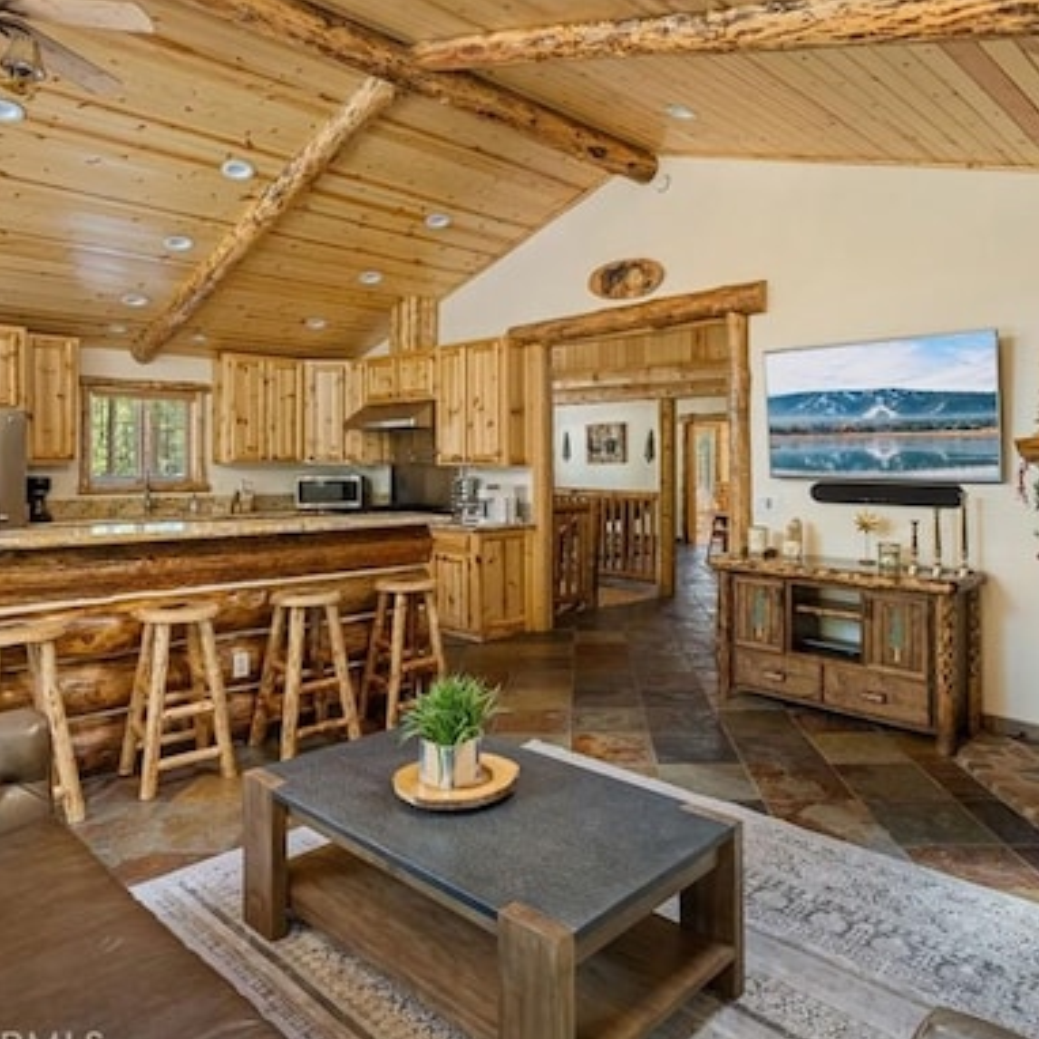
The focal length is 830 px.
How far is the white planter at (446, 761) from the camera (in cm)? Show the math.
Endpoints: (418, 765), (481, 765)
Real size ≈ 17.4 cm
Size in pixels = 481 − 418 = 63 px
Depth = focal length × real size ÷ size in pixels = 830 × 17.4 ÷ 63 = 229.2 cm
